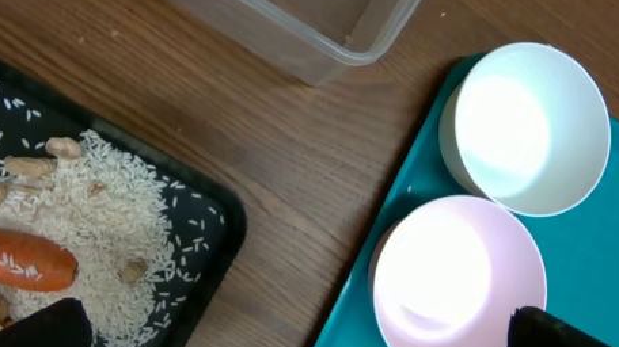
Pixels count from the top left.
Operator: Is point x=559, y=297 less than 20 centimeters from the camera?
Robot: no
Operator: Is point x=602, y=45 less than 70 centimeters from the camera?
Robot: yes
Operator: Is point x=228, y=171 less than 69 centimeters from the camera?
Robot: yes
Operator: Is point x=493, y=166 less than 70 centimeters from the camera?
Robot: yes
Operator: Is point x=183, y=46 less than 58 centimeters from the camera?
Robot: yes
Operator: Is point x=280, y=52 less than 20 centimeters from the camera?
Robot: no
